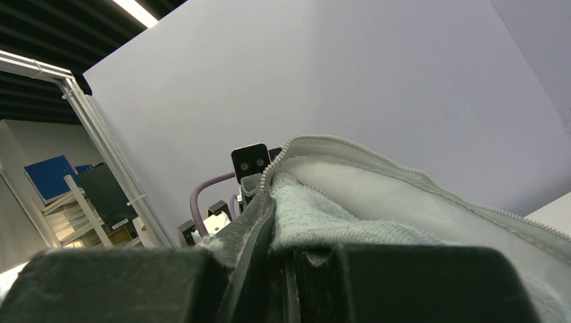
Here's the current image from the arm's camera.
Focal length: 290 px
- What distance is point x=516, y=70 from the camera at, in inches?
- 28.0 in
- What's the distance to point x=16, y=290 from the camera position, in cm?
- 3.1 cm
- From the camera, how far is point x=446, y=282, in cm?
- 3.1 cm
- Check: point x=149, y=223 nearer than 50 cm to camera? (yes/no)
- No
